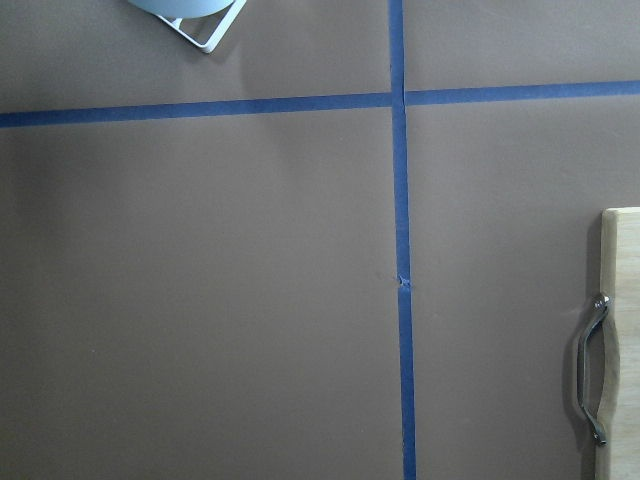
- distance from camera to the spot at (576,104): 12.9 in
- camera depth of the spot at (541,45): 12.8 in
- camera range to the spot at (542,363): 13.7 in
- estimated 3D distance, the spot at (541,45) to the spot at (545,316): 7.6 in
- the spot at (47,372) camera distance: 13.6 in
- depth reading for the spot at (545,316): 13.6 in
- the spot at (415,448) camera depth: 14.0 in
